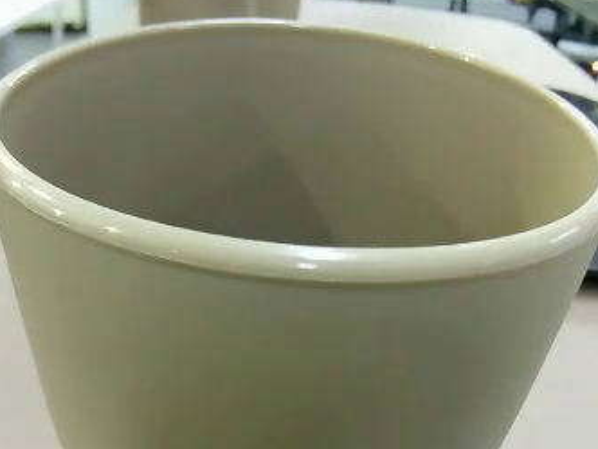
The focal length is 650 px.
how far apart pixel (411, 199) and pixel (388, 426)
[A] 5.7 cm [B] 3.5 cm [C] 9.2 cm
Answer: A
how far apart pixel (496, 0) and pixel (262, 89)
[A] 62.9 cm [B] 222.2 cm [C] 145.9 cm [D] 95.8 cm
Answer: B
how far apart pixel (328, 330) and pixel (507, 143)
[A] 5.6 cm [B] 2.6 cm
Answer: A
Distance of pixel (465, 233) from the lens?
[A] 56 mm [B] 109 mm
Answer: B
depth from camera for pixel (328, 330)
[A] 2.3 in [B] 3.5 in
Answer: A
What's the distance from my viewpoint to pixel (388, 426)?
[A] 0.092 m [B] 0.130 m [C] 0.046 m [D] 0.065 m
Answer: D
